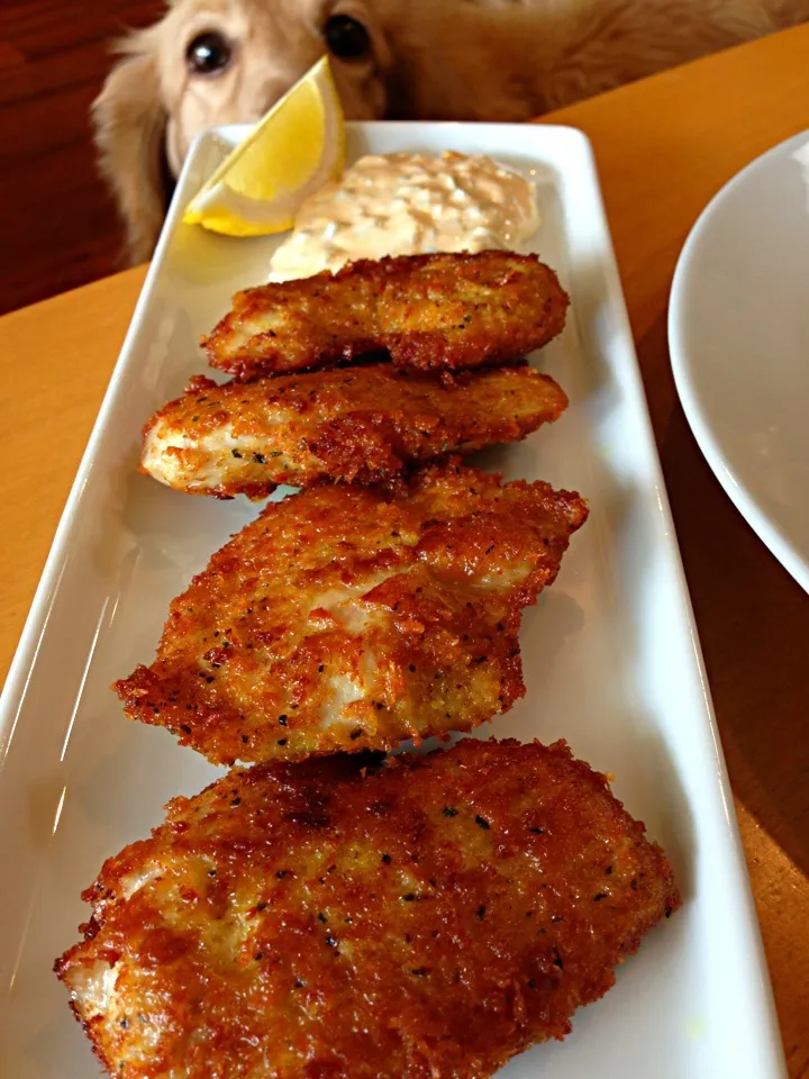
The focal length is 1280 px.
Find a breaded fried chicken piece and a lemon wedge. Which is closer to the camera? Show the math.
Breaded fried chicken piece: at (358, 617), depth ≈ 25.9 cm
Lemon wedge: at (278, 162), depth ≈ 36.9 cm
Compare the depths: 25.9 < 36.9
Closer to the camera: breaded fried chicken piece
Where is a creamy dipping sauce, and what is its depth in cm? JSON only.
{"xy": [409, 211], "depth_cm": 35.9}
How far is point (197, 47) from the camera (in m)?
0.415
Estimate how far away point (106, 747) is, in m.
0.269
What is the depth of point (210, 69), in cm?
41.7
